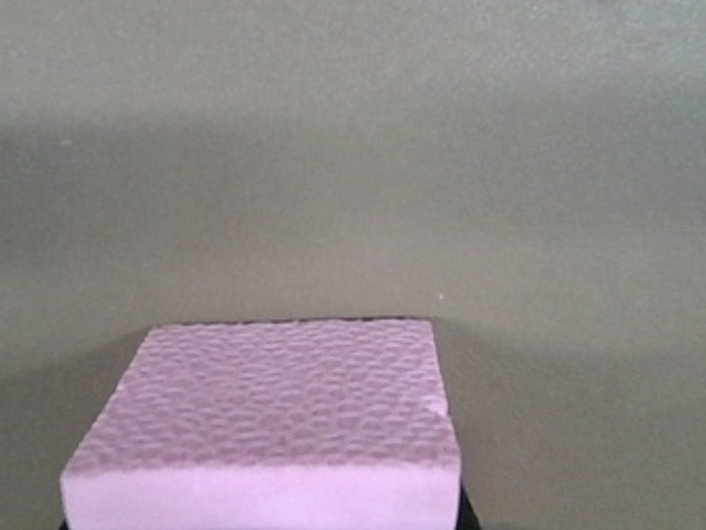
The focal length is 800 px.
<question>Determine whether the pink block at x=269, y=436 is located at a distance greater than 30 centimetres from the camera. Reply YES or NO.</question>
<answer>NO</answer>
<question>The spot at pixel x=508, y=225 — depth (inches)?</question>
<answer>6.8 inches</answer>
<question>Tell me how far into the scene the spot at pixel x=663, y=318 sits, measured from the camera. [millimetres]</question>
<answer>180 millimetres</answer>
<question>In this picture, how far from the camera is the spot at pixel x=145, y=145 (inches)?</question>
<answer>6.5 inches</answer>
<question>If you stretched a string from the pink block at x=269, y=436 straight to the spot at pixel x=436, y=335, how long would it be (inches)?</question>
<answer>2.6 inches</answer>
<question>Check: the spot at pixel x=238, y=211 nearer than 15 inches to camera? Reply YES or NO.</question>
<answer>YES</answer>
